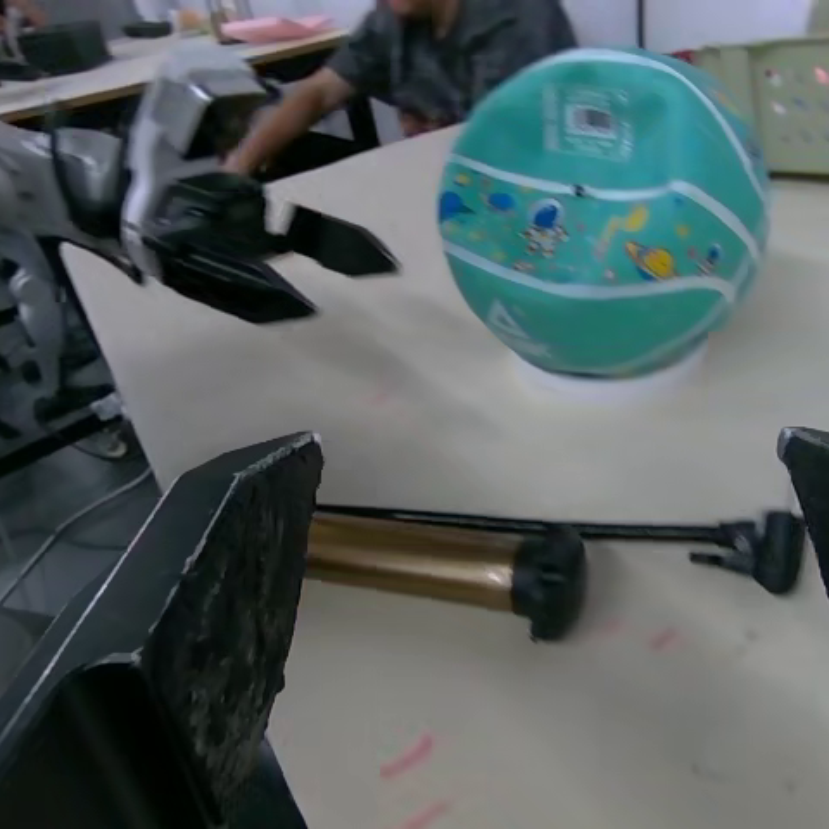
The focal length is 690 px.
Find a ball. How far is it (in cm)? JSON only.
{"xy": [608, 209], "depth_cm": 31.5}
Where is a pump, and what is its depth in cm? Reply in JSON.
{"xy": [455, 562], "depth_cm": 26.8}
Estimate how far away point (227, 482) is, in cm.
7.3
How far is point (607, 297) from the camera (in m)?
0.316
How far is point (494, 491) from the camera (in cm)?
32.4
